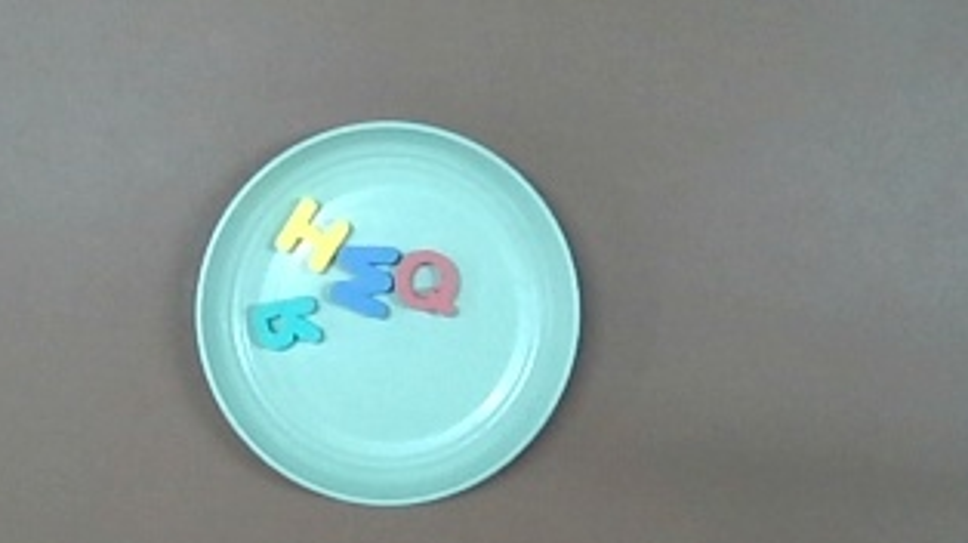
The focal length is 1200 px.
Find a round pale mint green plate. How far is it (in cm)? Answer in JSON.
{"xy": [399, 408], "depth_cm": 64.9}
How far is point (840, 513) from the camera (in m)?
0.660
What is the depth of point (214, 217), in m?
0.644
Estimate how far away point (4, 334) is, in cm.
65.3
